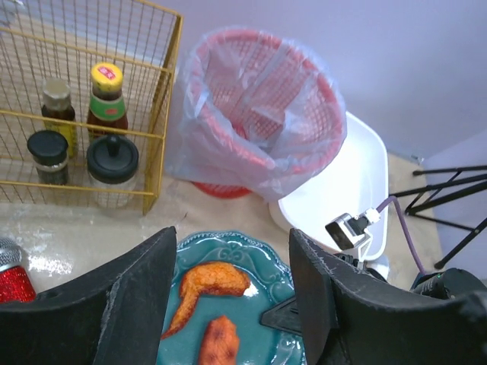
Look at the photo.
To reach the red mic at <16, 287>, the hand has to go left.
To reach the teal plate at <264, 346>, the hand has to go right.
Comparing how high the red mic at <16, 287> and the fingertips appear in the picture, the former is lower.
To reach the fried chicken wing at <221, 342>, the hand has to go left.
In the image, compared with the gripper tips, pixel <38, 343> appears lower.
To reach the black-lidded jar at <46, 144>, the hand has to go left.
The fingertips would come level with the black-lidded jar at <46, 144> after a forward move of 19.5 cm.
